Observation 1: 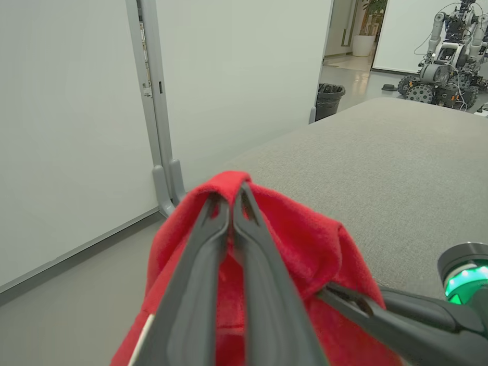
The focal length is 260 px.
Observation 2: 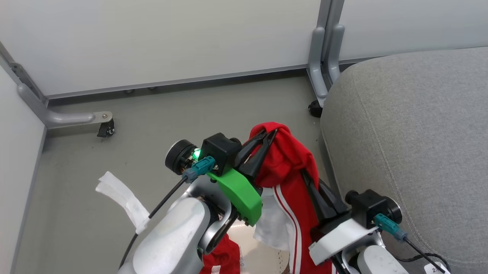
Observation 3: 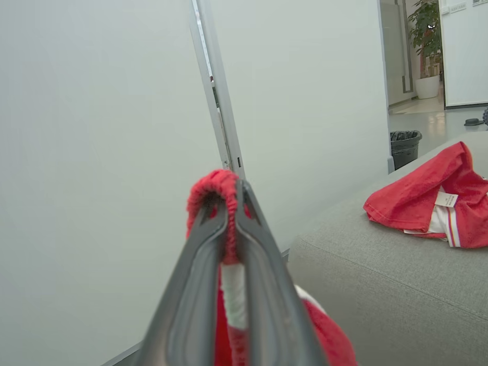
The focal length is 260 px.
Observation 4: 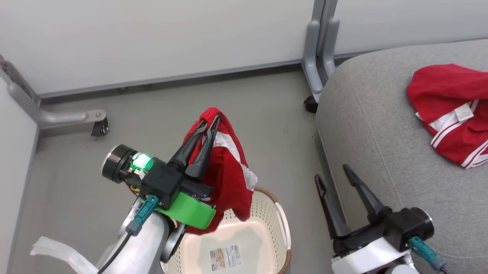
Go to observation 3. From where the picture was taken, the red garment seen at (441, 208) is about 48.0cm away.
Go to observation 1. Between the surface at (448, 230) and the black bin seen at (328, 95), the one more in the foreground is the surface at (448, 230).
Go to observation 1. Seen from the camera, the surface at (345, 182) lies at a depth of 54.2cm.
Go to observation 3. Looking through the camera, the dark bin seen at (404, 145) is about 144.1cm away.
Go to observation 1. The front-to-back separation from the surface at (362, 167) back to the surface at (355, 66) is 344.4cm.
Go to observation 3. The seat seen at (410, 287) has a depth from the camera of 42.9cm.
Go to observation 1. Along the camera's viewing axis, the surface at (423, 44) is 322.1cm out.
